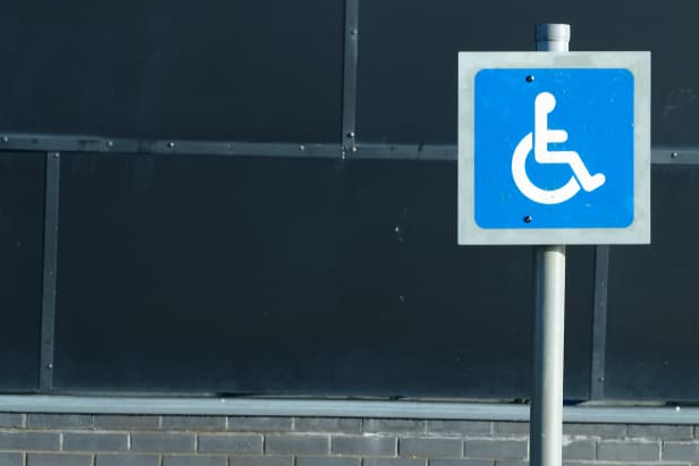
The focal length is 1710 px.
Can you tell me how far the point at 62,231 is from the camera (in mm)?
8434

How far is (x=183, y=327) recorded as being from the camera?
851cm

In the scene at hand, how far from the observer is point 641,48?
8.70m

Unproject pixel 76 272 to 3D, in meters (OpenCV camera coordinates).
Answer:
(-1.36, 0.20, 8.45)

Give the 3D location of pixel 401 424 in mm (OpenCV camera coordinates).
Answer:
(261, 968, 8639)

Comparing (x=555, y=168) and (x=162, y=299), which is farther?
(x=162, y=299)

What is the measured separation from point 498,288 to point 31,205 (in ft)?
7.81

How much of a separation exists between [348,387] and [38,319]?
1593 millimetres

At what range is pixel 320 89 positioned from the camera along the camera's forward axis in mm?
8569

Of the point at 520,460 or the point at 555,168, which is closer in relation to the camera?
the point at 555,168

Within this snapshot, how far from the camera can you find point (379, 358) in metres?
8.63

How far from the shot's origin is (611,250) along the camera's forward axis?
875 cm

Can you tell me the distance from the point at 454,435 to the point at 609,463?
816 mm

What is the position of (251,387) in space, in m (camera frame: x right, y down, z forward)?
(-0.49, 0.77, 8.56)

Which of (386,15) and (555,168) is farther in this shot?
(386,15)

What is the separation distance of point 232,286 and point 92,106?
113cm

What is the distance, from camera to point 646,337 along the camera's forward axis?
877 centimetres

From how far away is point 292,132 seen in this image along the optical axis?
8.56 m

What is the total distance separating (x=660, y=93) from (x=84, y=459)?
344 centimetres

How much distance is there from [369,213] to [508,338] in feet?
3.13

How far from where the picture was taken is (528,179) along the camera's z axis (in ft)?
19.3
